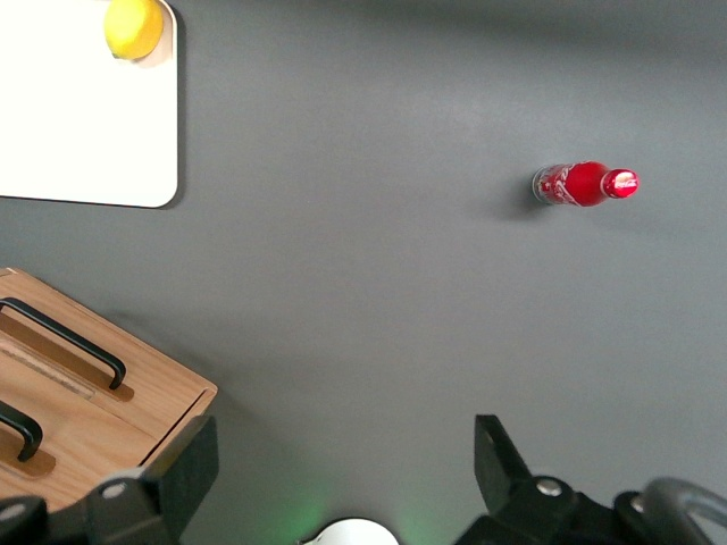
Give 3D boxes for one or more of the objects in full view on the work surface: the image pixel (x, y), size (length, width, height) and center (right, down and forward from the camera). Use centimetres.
- red ketchup bottle: [586, 183]; [4.6, 4.3, 17.7]; [24.2, -10.2, 50.2] cm

